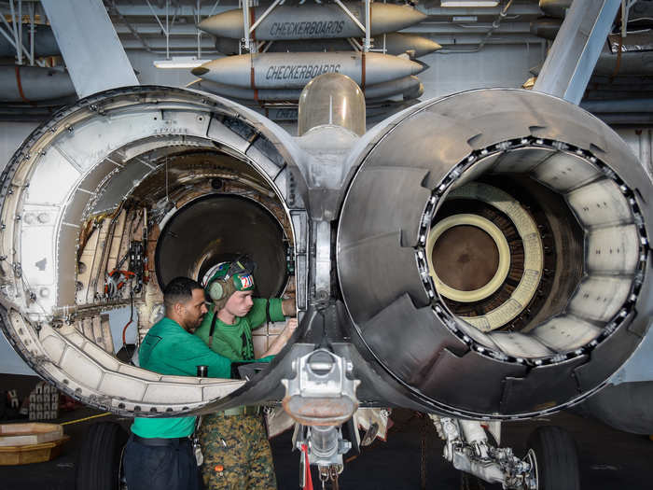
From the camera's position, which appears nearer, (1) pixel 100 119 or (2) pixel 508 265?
(2) pixel 508 265

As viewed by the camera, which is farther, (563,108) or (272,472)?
(272,472)

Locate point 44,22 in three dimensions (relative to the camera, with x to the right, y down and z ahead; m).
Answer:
(-5.02, -3.95, 10.39)

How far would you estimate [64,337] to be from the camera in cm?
285

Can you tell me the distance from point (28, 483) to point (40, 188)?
3.69 meters

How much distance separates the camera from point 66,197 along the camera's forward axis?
287cm

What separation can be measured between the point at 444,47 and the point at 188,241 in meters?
7.67

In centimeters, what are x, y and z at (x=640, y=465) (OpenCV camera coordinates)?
(320, 224, 595)

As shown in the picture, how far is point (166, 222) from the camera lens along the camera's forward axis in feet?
14.5

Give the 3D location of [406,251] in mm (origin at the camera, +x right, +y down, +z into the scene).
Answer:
(246, 20, 1801)

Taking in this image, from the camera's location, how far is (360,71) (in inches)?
324

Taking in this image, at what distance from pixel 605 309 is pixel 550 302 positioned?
1.00 ft

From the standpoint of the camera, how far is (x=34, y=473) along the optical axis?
220 inches

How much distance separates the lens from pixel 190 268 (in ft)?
17.0

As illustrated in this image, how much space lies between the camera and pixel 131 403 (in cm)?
257

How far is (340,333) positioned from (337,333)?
0.01 m

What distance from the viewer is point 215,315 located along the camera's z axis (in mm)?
4129

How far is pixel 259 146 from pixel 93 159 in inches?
32.6

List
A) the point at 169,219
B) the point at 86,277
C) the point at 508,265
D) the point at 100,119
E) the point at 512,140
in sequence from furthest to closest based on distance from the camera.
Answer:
the point at 169,219 → the point at 86,277 → the point at 100,119 → the point at 508,265 → the point at 512,140

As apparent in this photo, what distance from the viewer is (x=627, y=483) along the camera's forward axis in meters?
5.33

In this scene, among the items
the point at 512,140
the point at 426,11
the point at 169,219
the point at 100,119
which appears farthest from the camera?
the point at 426,11

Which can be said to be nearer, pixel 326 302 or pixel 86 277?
pixel 326 302

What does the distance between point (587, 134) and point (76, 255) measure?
98.8 inches
